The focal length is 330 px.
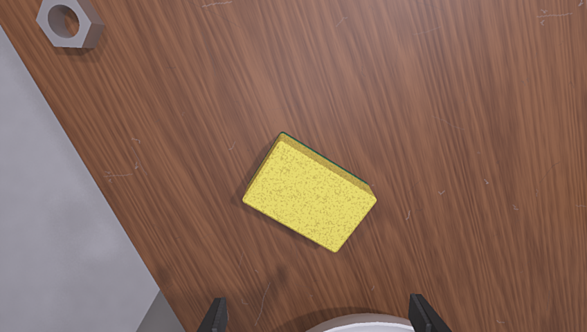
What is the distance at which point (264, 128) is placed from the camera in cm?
26.1

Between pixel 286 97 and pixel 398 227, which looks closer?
pixel 286 97

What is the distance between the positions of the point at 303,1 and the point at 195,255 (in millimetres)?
229

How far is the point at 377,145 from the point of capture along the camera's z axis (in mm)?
265

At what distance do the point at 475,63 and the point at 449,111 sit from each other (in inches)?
1.48

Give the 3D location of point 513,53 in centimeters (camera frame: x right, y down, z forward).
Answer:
(16.2, -8.3, 24.2)

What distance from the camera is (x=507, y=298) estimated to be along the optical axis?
314 mm

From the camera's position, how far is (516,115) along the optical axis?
257 mm

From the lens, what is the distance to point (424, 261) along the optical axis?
300mm

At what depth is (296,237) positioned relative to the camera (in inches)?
11.54

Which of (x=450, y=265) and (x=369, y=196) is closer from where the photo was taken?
(x=369, y=196)

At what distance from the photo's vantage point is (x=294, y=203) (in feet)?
0.804

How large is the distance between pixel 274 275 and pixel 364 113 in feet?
0.551

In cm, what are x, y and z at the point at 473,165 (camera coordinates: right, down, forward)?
(14.7, 0.0, 27.1)

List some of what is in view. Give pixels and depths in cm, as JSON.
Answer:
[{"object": "nut", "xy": [58, 29], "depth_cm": 22.9}, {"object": "sponge", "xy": [309, 193], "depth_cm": 24.2}]

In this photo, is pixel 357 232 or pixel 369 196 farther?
pixel 357 232

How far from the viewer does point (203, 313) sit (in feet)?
1.052

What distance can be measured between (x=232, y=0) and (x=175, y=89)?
0.078m
